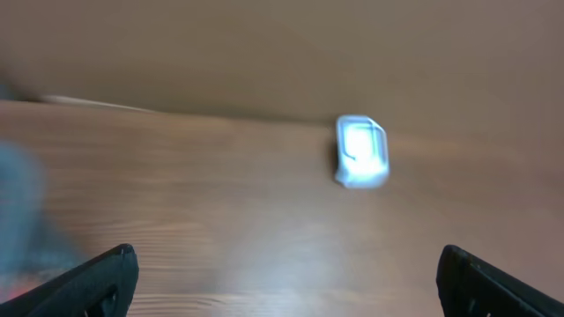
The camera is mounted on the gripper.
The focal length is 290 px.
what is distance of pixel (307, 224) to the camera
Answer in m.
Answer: It's roughly 0.567 meters from the lens.
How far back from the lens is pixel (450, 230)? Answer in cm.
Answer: The depth is 61.5 centimeters.
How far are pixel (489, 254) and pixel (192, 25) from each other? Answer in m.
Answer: It's about 0.738 meters.
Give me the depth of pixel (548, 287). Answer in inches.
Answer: Maybe 23.0 inches.
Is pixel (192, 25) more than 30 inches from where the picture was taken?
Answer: Nope.
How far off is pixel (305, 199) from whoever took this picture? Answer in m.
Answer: Its depth is about 0.595 meters.
